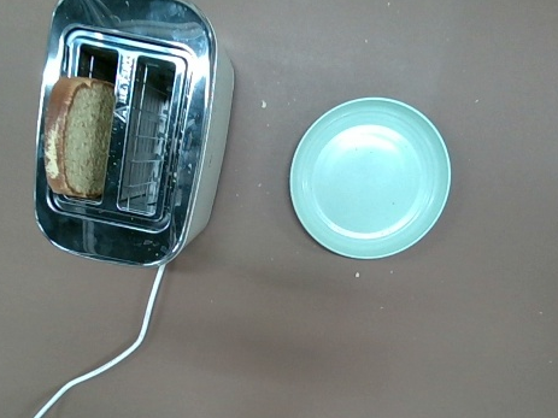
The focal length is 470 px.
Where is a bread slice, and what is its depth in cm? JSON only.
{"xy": [81, 102], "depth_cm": 39.5}
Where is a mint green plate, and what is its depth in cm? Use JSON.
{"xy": [370, 165], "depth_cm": 59.3}
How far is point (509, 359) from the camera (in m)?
0.655
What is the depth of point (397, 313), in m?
0.646
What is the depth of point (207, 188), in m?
0.525
